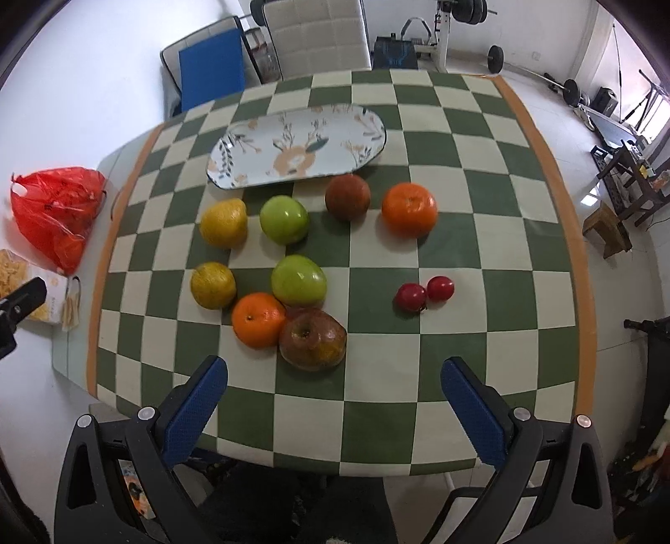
What's the distance from my viewpoint to the point at [355, 358], in cm? Answer: 25.5 cm.
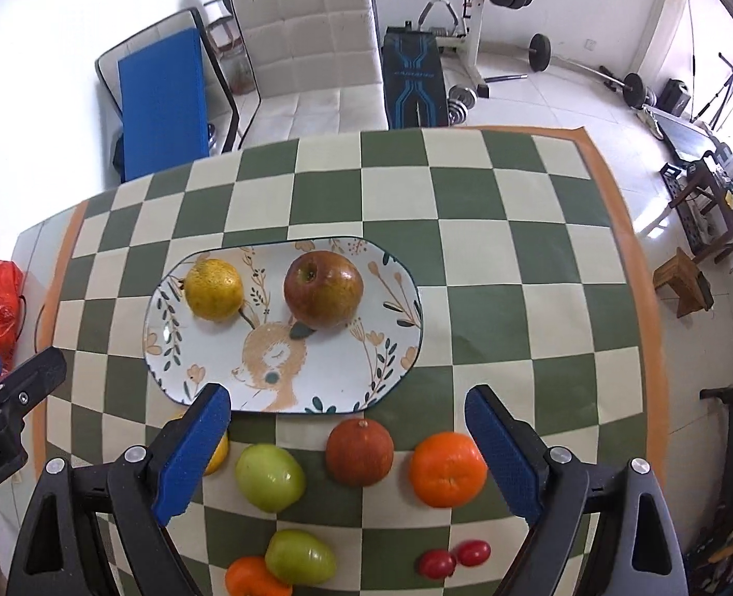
What's the distance from my viewpoint to the point at [469, 218], in cm? Answer: 31.8 cm.
